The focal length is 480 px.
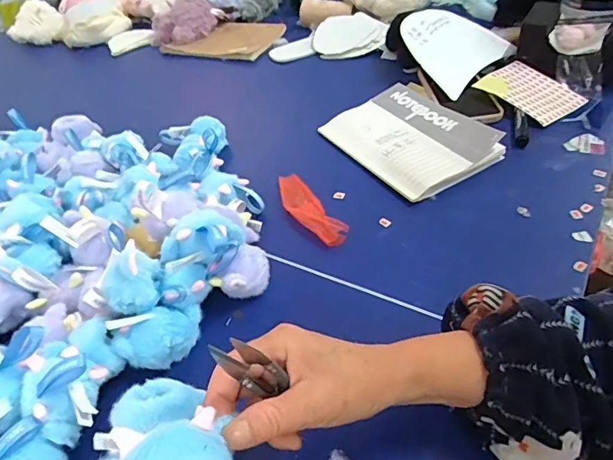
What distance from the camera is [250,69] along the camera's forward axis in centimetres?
83.2

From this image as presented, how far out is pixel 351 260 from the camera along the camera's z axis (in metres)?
0.471

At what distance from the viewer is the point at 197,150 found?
0.581m

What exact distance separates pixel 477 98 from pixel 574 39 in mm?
174

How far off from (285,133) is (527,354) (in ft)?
1.586

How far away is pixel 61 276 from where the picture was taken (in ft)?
1.494

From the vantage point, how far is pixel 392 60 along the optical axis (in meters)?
0.779

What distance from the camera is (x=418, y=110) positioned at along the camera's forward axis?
2.047 ft

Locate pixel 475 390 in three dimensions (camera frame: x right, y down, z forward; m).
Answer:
(0.110, 0.104, 0.307)

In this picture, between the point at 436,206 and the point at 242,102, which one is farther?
the point at 242,102

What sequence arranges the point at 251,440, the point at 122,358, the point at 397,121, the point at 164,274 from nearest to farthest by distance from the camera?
the point at 251,440 < the point at 122,358 < the point at 164,274 < the point at 397,121

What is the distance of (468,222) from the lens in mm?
497

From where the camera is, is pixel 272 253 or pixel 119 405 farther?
pixel 272 253

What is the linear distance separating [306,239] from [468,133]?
244 mm

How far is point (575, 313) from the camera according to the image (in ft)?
1.053

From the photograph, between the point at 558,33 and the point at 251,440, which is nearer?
the point at 251,440

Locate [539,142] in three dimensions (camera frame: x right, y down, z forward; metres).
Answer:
(0.281, -0.105, 0.569)

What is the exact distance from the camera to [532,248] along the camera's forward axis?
465mm

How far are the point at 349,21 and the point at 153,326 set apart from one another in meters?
0.697

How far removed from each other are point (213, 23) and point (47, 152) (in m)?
0.473

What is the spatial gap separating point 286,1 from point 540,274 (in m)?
0.827

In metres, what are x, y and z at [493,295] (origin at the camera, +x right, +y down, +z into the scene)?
(0.130, 0.046, 0.328)

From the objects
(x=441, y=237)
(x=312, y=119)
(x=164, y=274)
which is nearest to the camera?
(x=164, y=274)
